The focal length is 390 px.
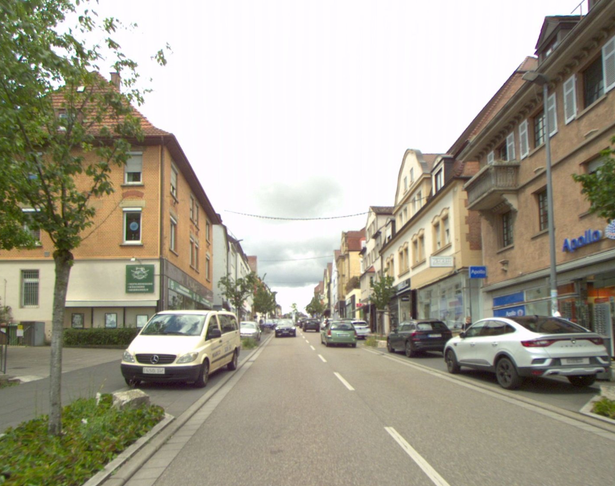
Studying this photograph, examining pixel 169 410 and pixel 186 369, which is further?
pixel 186 369

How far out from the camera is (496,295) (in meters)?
17.6

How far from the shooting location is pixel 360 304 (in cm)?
4697

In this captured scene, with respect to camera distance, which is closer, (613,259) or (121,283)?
(613,259)

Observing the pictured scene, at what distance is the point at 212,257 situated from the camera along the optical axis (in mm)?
33786

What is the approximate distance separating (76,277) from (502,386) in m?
20.2

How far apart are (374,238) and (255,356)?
85.0ft

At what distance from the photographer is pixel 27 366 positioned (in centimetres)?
1243

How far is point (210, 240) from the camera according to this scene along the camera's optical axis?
3363 centimetres

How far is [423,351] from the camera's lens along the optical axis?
48.9 ft

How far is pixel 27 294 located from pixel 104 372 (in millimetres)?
11757

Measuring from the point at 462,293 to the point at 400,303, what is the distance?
33.5 ft

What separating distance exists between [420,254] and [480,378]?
1791 cm

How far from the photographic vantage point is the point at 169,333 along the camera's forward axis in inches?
409

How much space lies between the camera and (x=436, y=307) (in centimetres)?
2656

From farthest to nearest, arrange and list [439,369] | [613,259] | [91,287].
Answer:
[91,287] → [439,369] → [613,259]

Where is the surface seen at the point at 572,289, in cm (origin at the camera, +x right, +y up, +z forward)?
(978, -180, 1506)

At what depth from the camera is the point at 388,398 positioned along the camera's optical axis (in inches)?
312

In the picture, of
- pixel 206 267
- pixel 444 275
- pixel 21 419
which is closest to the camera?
pixel 21 419

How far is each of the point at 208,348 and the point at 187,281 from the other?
16.1 metres

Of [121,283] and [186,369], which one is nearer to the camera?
[186,369]

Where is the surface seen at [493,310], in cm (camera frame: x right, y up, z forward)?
(825, -306, 1771)

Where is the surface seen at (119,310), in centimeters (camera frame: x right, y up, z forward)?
(-973, -345, 1971)
